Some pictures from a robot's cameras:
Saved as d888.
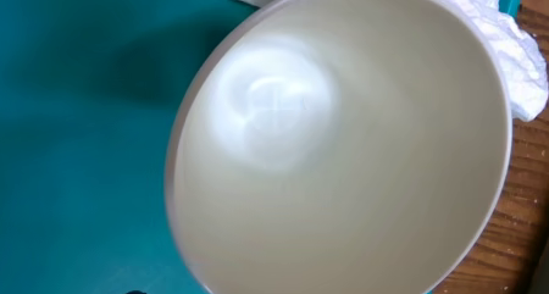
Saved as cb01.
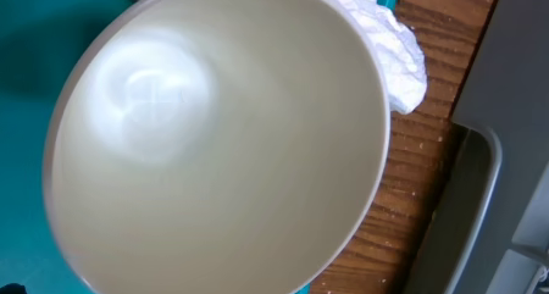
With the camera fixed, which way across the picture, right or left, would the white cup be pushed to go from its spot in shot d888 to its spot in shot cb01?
Left
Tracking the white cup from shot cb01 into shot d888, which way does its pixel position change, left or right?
Right
